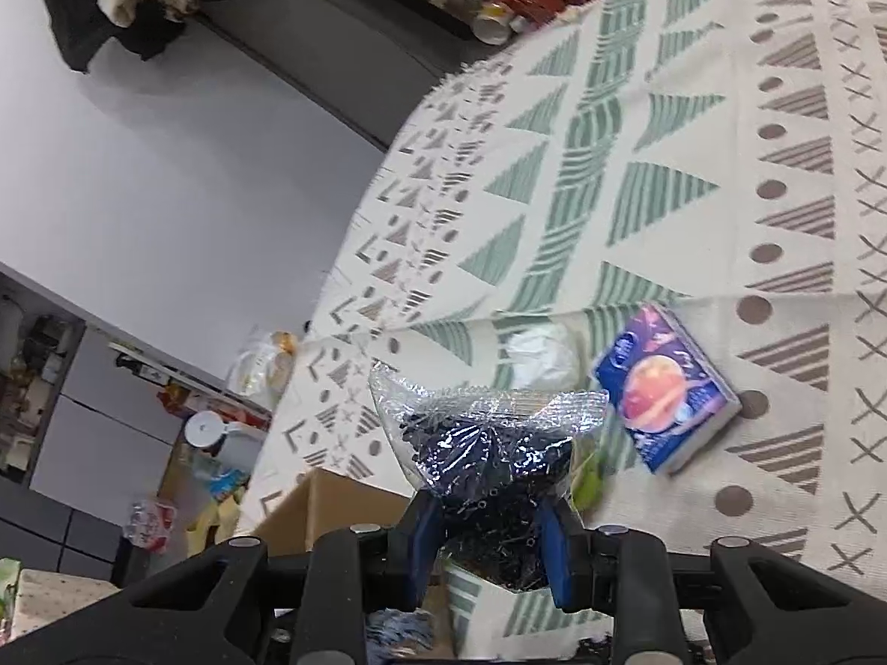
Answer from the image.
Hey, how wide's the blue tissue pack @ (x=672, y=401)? ~5.1 centimeters
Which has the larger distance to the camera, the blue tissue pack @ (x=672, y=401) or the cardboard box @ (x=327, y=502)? the cardboard box
